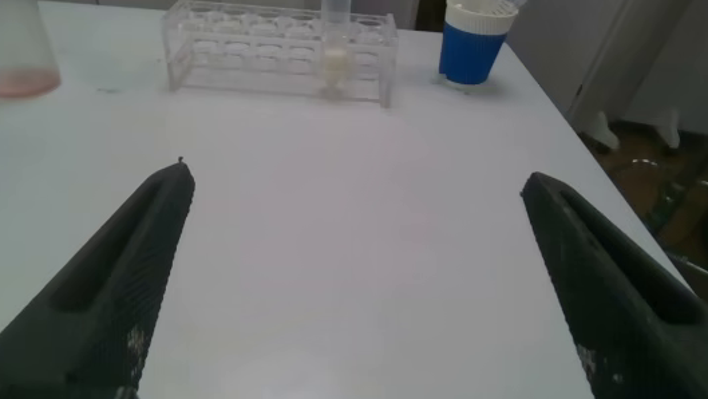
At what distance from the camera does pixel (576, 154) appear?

44.1 cm.

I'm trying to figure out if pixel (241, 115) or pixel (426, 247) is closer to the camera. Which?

Pixel (426, 247).

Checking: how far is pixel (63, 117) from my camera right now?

39.6 cm.

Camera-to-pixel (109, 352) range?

6.9 cm.

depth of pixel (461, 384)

24.4 cm.

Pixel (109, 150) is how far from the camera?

36.6 cm.

